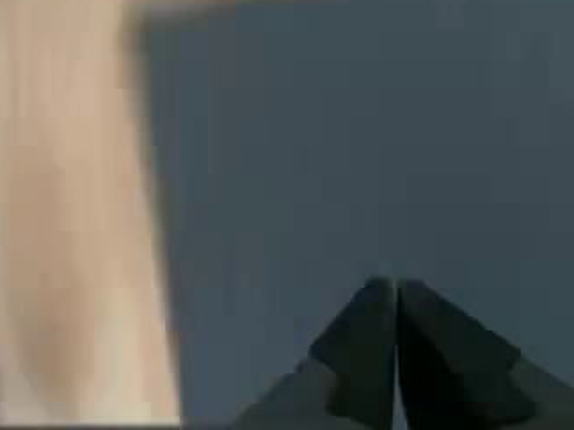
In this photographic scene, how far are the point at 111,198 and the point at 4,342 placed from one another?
71 millimetres

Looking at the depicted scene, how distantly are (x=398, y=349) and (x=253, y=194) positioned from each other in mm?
101

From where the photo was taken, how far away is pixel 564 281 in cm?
15.0

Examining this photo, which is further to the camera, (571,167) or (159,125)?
(159,125)

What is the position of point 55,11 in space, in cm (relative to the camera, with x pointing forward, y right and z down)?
(20.5, -7.8, -7.0)

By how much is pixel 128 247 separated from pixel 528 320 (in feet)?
0.425

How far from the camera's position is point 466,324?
0.080 meters

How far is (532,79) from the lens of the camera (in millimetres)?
151

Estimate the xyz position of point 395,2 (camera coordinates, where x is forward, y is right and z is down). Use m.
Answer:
(0.164, 0.032, -0.062)

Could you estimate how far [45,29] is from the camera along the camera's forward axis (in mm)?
207

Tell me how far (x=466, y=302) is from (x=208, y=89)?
103mm

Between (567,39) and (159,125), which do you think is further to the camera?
(159,125)

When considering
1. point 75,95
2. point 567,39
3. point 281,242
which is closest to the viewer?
point 567,39

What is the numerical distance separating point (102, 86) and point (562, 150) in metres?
0.148

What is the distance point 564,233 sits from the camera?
0.149m

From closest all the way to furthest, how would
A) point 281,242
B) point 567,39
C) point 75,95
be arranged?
point 567,39
point 281,242
point 75,95

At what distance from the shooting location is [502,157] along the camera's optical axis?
0.508 feet

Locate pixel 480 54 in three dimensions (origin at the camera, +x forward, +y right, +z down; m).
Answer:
(0.156, 0.054, -0.045)

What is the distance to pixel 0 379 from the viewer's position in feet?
0.730

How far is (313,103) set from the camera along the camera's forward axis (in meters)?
0.174

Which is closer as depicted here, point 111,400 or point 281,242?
point 281,242

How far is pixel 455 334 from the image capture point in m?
0.076

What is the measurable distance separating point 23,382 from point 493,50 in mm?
196
